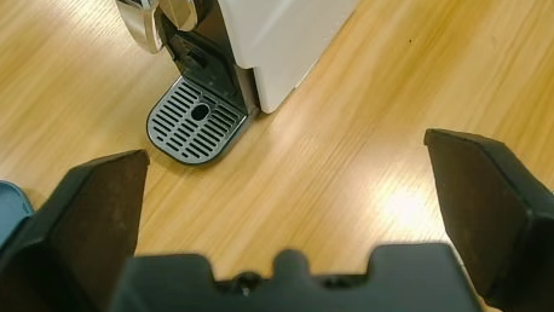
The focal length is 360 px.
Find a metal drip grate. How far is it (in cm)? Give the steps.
Position in the image: (192, 125)
Opposite edges: (159, 102), (225, 146)
Apparent span = √((225 - 159)² + (146 - 102)²) = 79 px
Physical span ≈ 8.2 cm
Distance from the camera = focal length × physical span / apparent span = 360 × 8.2 / 79 = 37.4 cm
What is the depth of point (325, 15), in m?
0.339
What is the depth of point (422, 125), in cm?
37.2
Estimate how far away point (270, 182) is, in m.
0.358
